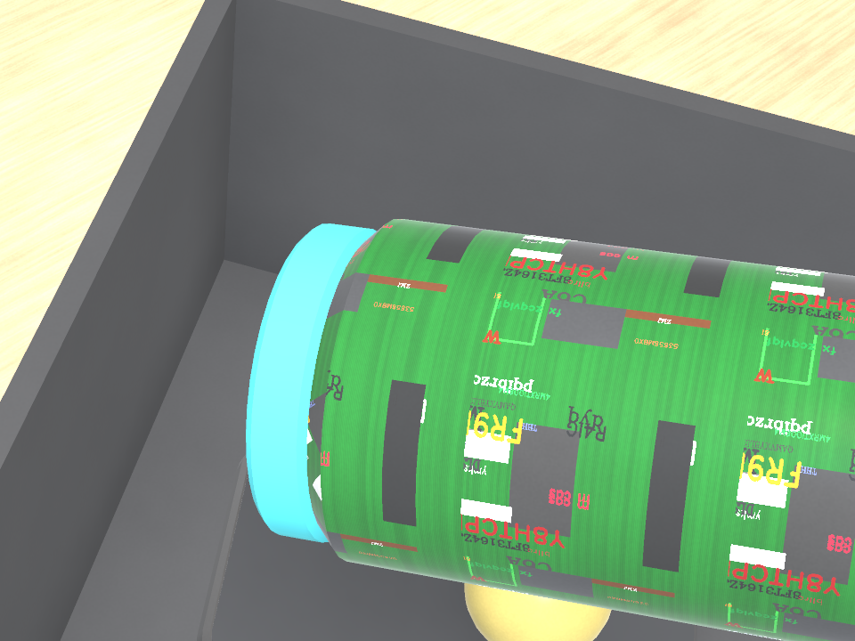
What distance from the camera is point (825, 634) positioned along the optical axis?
35.1cm

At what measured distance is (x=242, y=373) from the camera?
0.52 metres

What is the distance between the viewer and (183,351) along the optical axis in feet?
1.69

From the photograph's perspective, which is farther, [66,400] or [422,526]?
[66,400]

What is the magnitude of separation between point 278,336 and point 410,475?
1.73 inches

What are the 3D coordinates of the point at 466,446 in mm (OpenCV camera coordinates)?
(8, 27, 351)

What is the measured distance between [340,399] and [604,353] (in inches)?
2.31

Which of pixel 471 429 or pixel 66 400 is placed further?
pixel 66 400

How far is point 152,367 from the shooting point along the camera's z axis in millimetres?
476

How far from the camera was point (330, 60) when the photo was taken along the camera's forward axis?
0.46m

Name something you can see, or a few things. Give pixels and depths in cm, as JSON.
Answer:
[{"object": "jar", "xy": [565, 422], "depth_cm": 34.6}]

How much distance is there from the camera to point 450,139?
0.48 meters

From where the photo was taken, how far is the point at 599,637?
454 mm

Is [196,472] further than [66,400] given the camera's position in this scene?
Yes

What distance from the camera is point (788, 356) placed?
34.1cm

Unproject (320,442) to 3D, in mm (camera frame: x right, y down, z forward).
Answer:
(-24, 27, 361)

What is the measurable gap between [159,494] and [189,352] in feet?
0.18

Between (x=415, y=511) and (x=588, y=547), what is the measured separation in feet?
0.13
